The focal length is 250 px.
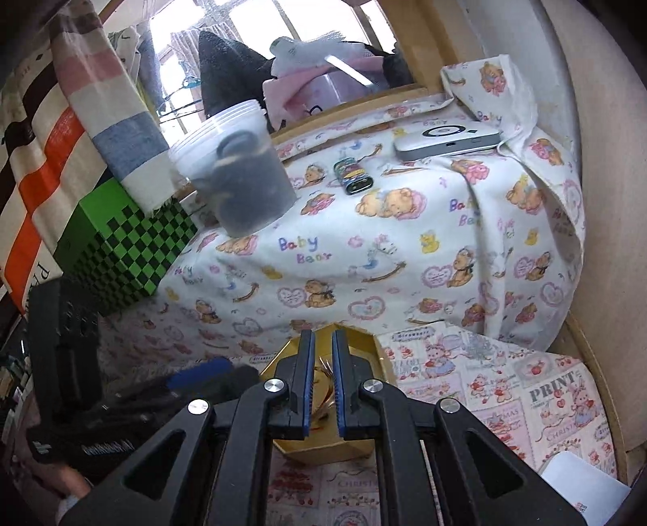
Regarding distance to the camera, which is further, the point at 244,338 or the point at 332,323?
the point at 244,338

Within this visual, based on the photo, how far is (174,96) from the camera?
0.559 m

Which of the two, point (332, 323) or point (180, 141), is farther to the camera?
point (332, 323)

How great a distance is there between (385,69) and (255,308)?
367 millimetres

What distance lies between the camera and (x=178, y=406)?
0.293ft

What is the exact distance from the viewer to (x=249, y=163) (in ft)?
0.583

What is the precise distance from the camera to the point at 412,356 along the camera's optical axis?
0.216 m

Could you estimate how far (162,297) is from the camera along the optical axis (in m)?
0.249

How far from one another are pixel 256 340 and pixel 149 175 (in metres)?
0.225

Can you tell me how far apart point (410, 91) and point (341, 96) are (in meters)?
0.100

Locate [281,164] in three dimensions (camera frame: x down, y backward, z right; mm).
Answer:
(-97, -206, -38)

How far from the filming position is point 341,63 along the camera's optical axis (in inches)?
9.77

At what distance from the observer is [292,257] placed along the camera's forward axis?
0.635 feet

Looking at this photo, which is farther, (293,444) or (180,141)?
(293,444)

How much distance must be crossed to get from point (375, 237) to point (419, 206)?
3.9cm

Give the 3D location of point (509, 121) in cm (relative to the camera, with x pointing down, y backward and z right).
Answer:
(-13.1, -14.0, 16.2)

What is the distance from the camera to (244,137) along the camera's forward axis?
6.49 inches
